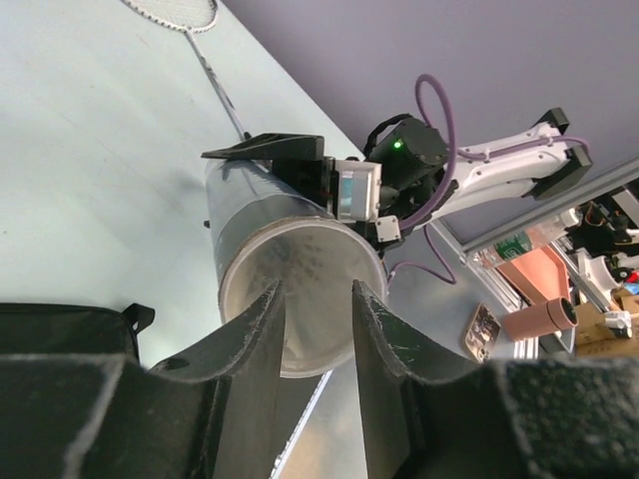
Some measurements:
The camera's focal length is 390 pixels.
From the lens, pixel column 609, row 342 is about two hundred forty-eight centimetres away.
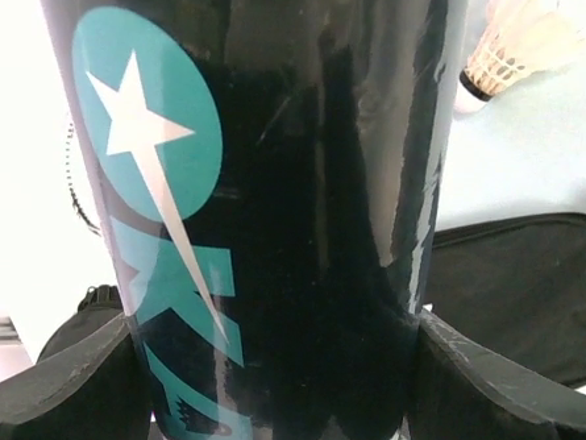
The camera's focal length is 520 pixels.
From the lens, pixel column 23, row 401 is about seven centimetres away.
